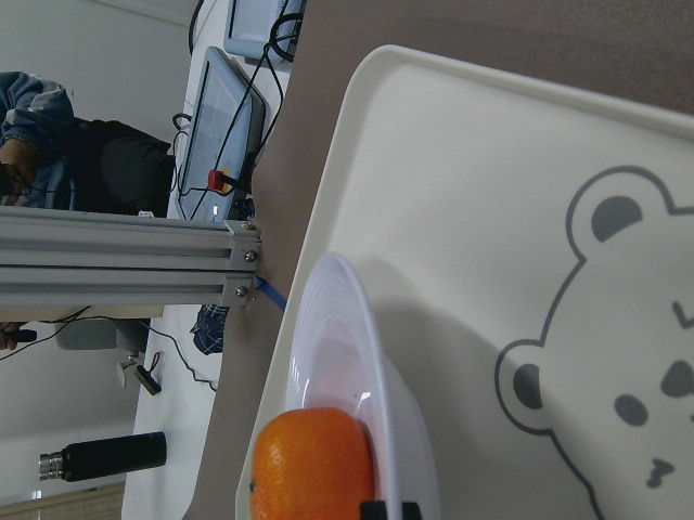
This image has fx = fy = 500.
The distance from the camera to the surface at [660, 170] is 0.16 m.
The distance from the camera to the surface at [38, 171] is 1.36 m.
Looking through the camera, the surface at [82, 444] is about 1.00 m away.
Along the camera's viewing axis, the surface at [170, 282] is 0.39 m out.
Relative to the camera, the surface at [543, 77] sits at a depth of 0.19 m.
